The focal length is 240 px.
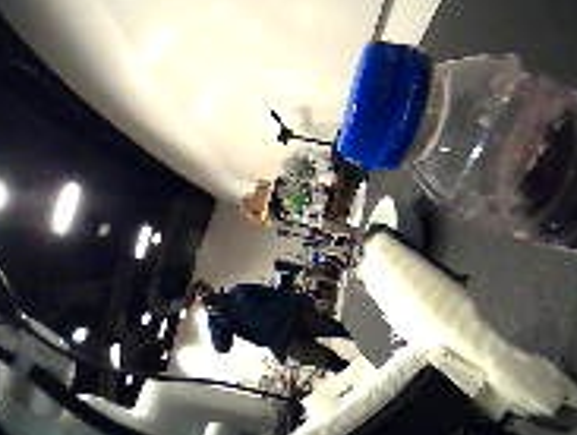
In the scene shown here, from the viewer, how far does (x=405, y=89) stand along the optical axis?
0.048 metres

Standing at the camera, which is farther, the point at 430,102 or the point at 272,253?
the point at 272,253

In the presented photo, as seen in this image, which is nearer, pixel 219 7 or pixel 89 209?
pixel 219 7

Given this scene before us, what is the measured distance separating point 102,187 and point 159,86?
2.769 m

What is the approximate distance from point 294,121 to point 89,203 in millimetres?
3545

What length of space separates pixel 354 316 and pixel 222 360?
20.209ft

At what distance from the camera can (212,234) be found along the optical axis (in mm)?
6365

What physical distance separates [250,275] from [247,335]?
4.324 m

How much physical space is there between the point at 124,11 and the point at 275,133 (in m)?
1.218

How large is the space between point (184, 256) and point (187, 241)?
0.395 metres

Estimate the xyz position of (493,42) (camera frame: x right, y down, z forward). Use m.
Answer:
(0.295, -0.237, 0.213)

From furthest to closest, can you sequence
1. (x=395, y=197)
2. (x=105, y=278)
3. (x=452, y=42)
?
(x=105, y=278) → (x=395, y=197) → (x=452, y=42)

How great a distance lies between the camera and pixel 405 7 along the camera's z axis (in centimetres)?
48.1

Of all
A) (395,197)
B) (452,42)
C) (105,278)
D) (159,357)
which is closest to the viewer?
(452,42)

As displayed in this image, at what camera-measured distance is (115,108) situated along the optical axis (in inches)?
86.57

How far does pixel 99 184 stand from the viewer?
3.219m

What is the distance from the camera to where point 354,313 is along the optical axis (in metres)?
0.670

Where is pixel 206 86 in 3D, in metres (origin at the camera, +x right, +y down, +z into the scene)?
(-0.507, -0.756, 1.281)

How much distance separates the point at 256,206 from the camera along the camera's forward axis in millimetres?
2961

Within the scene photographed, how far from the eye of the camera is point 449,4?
357mm

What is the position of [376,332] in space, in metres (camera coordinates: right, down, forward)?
(0.175, 0.245, 0.474)

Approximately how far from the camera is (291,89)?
3.584 feet

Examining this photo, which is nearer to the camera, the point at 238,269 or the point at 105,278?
the point at 105,278
